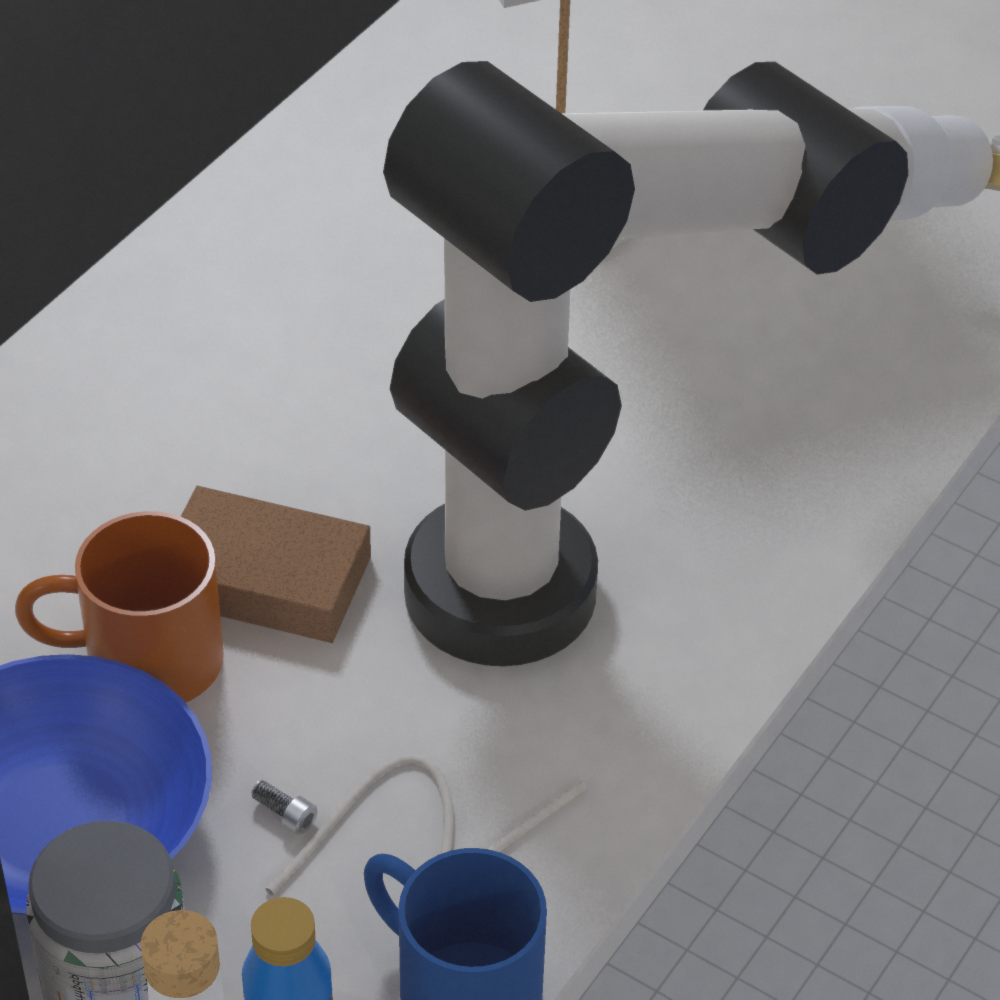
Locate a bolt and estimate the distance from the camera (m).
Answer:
[286, 807], 1.455 m

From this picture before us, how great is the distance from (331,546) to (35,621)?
0.580ft

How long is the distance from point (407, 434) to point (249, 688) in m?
0.22

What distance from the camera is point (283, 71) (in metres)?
2.21

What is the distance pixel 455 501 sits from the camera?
1.49 meters

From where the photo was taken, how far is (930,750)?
8.796ft

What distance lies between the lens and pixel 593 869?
1.45 meters

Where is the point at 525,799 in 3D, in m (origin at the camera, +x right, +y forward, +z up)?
(0.014, 1.478, -0.165)

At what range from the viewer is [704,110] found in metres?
1.50

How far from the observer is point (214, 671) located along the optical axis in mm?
1526

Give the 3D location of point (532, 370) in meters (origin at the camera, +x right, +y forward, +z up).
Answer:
(0.017, 1.400, 0.068)

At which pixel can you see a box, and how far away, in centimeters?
[281,562], 155.4 centimeters

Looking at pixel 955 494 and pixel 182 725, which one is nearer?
pixel 182 725

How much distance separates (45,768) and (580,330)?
470 mm

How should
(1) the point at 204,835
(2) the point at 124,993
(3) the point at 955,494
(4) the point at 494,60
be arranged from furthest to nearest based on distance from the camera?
(4) the point at 494,60, (3) the point at 955,494, (1) the point at 204,835, (2) the point at 124,993

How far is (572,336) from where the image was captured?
1.73 m

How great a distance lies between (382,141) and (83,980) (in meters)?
0.75

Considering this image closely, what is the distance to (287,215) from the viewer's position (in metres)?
1.80

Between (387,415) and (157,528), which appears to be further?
(387,415)
